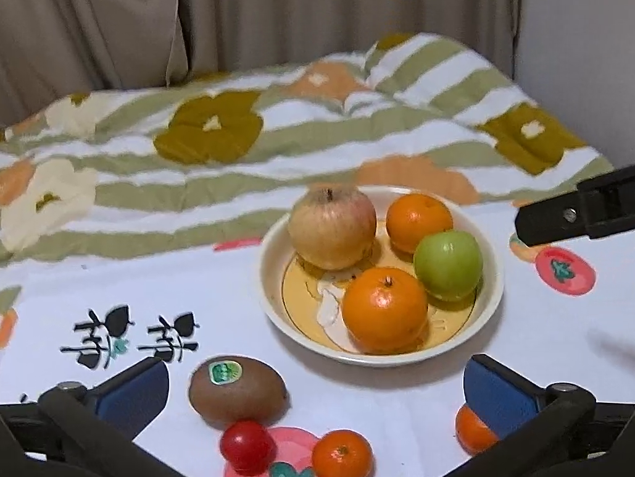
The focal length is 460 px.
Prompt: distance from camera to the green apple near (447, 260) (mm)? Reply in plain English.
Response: From where the picture was taken, the green apple near (447, 260) is about 330mm away.

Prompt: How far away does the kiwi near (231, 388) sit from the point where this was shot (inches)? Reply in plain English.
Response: Measured from the camera, the kiwi near (231, 388) is 11.1in away.

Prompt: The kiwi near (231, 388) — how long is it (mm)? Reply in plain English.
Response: In real life, the kiwi near (231, 388) is about 65mm long.

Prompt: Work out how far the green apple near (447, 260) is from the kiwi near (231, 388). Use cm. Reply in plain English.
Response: From the green apple near (447, 260) to the kiwi near (231, 388) it is 17.8cm.

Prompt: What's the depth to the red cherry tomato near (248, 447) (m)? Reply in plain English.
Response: In this image, the depth of the red cherry tomato near (248, 447) is roughly 0.265m.

